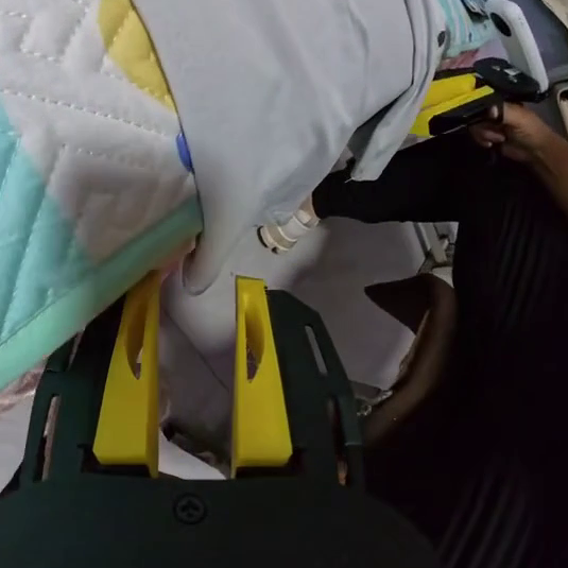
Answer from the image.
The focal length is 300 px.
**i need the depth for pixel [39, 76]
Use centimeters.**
That's 4.9 cm.

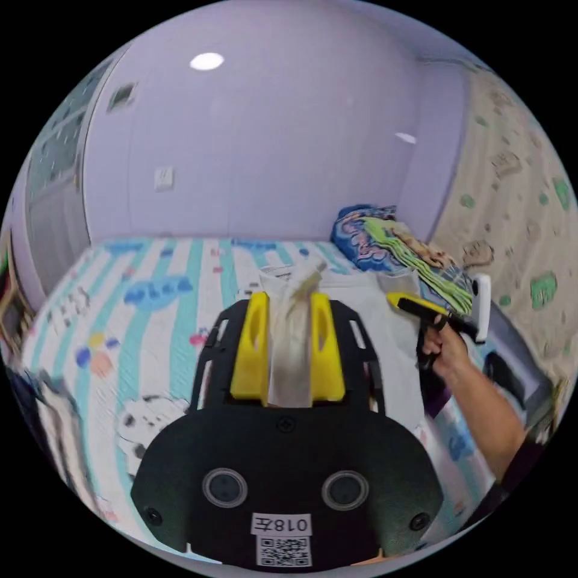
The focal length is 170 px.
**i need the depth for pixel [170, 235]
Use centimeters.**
That's 82.1 cm.

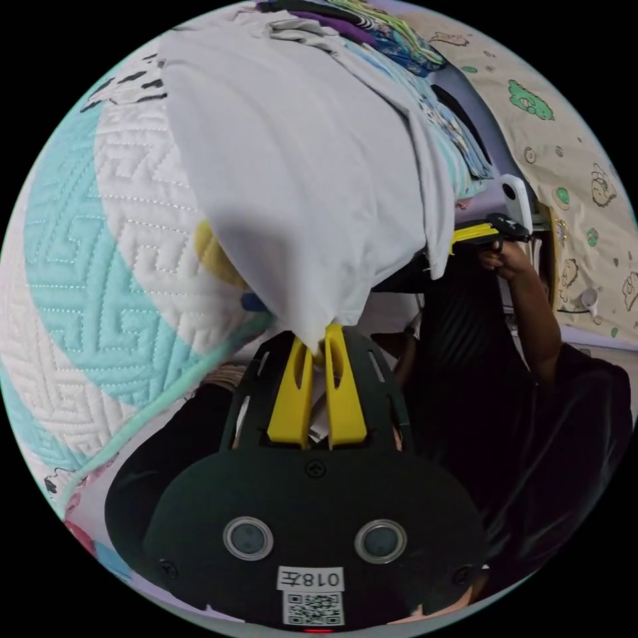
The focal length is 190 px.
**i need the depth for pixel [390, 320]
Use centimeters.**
That's 101.8 cm.

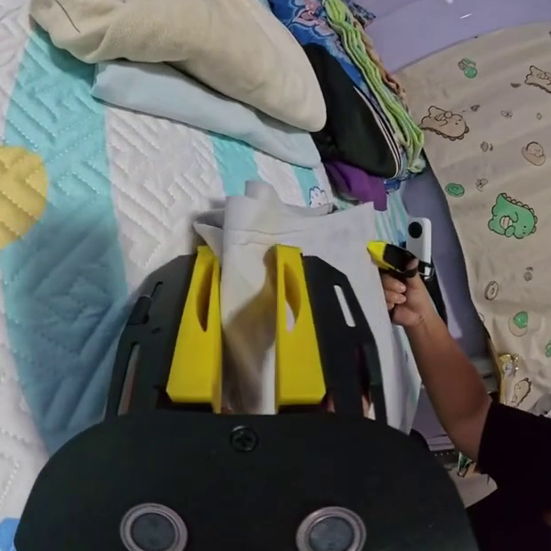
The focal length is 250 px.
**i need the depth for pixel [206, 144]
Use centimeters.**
That's 21.6 cm.

